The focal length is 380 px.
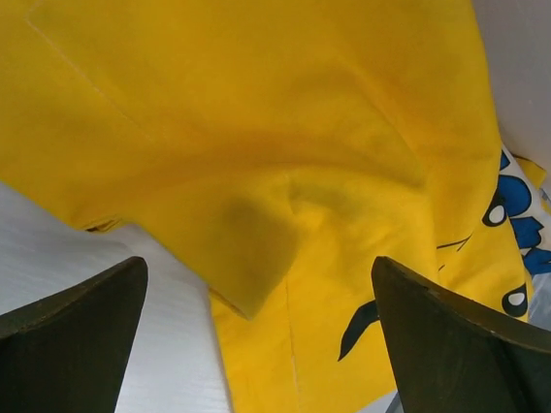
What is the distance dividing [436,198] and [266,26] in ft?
0.40

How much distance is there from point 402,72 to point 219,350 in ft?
0.52

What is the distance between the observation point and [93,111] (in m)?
0.14

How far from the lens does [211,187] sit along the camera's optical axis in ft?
0.44

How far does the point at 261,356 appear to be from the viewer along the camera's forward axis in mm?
207

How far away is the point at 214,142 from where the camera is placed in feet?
0.52

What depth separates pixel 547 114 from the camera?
0.22 metres

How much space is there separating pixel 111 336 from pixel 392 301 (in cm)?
9.1

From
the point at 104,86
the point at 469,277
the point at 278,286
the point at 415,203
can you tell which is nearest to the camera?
the point at 104,86

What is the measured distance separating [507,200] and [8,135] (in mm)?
281

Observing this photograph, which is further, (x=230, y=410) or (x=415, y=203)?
(x=230, y=410)

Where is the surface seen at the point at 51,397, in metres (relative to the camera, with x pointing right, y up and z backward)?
(-0.049, -0.042, -0.081)

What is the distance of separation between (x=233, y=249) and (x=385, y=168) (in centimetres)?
7.6

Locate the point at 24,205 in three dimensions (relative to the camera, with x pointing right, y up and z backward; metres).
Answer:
(-0.089, 0.001, -0.132)

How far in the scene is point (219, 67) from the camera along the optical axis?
152 millimetres

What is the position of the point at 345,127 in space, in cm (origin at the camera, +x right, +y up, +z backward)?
(3.1, 3.5, -16.9)

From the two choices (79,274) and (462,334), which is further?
(79,274)

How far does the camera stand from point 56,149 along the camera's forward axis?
0.433 feet

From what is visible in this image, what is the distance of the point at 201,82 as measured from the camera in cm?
15.1

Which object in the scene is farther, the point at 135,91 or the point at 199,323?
the point at 199,323

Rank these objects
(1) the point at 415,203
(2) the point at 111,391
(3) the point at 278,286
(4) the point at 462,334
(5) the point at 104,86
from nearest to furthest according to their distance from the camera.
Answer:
(4) the point at 462,334, (2) the point at 111,391, (5) the point at 104,86, (1) the point at 415,203, (3) the point at 278,286

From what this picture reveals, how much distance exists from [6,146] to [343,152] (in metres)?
0.13

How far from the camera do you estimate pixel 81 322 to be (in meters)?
0.09
